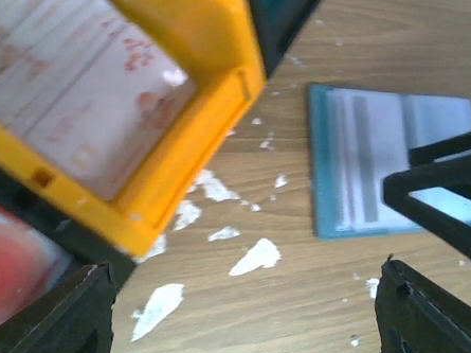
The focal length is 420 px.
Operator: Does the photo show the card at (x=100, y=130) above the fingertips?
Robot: Yes.
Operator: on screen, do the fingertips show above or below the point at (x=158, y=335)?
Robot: The fingertips appear above the point at (x=158, y=335) in the 2D image.
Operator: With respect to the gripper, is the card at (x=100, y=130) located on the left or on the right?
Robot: For the card at (x=100, y=130), it's left.
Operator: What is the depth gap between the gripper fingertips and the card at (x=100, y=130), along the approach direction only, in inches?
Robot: 5.2 inches along the approach axis.
